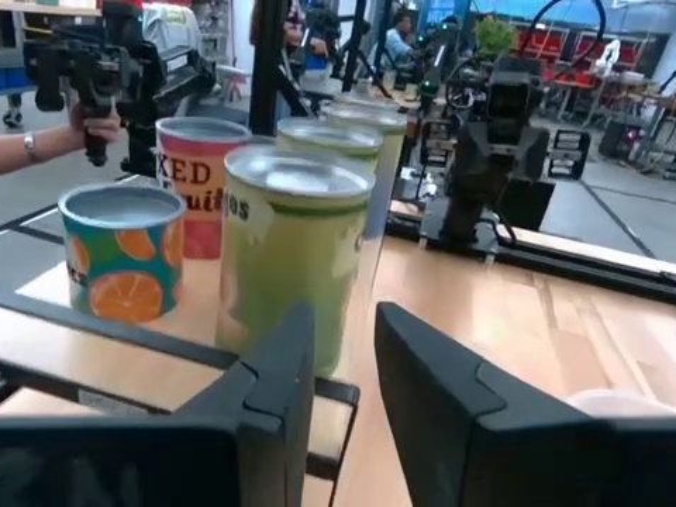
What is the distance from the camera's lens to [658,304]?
0.72 meters

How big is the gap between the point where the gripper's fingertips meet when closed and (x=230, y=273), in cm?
10.6

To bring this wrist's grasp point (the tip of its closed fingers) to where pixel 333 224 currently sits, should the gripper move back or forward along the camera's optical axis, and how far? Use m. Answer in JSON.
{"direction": "forward", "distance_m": 0.077}

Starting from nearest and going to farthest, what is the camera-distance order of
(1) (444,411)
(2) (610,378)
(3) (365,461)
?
(1) (444,411) → (3) (365,461) → (2) (610,378)

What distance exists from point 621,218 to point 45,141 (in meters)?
4.31

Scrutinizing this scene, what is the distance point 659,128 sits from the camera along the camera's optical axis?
532.1cm

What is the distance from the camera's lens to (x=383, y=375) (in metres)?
0.10

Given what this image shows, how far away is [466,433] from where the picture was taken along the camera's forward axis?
0.208 ft

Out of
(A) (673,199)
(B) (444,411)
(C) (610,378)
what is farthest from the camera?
(A) (673,199)

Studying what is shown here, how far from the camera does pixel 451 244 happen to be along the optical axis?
2.523 ft

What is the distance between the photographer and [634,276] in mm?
770

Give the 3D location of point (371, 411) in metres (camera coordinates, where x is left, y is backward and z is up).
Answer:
(-0.029, -0.417, -0.143)

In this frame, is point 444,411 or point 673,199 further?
point 673,199

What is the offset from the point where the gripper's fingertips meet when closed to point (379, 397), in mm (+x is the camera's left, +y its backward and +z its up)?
(-36, -324, -117)

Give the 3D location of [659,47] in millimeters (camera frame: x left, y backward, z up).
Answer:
(-3445, -5167, 2218)

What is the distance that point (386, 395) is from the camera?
3.91 inches

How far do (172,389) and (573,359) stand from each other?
494 millimetres

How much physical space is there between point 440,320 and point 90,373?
446 mm

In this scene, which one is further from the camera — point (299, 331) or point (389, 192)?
point (389, 192)

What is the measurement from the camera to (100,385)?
20.0cm

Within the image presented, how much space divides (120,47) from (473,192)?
0.60 metres

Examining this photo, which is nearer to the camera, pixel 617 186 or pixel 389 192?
pixel 389 192

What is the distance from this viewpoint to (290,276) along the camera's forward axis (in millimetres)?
190

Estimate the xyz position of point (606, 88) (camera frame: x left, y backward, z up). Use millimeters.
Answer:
(-3018, -5385, 1869)

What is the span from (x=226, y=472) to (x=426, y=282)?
2.116 feet

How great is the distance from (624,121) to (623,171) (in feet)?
1.81

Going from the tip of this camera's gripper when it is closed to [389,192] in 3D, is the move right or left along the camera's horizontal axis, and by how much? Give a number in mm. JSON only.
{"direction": "right", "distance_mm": 41}
